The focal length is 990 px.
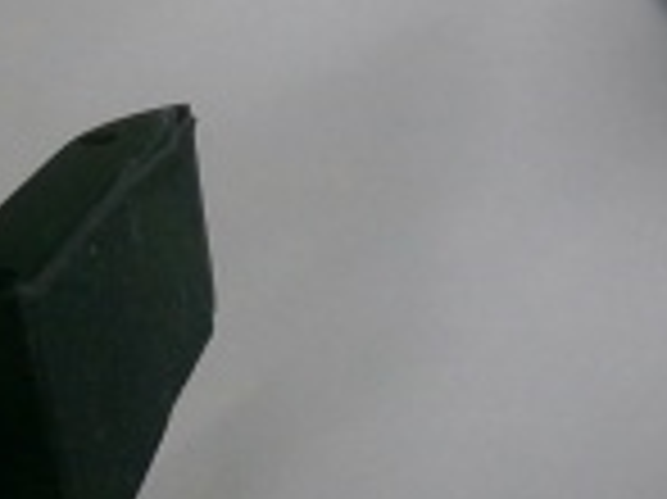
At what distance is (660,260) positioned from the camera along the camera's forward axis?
19.3 centimetres

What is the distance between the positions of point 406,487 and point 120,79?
0.293 ft

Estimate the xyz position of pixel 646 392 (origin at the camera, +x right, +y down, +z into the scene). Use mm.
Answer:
(60, 27, 183)

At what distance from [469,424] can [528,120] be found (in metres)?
0.064

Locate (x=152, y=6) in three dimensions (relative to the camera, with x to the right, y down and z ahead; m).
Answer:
(-0.034, -0.046, 0.191)

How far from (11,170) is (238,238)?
4.0 cm

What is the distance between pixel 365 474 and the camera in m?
0.170

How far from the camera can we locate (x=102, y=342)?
86mm

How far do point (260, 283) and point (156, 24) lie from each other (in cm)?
5.4

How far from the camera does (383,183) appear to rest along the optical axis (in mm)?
188

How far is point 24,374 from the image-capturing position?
0.254 feet

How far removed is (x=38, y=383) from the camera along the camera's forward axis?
3.07 inches

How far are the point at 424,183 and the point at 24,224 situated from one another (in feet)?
0.370

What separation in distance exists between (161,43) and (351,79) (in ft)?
0.119

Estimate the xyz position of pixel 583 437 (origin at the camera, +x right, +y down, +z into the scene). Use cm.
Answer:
(4.6, 3.5, 17.9)

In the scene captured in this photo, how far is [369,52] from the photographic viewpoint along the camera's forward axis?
196 millimetres

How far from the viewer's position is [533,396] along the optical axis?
17.9 centimetres

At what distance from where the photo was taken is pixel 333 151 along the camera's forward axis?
0.617 ft
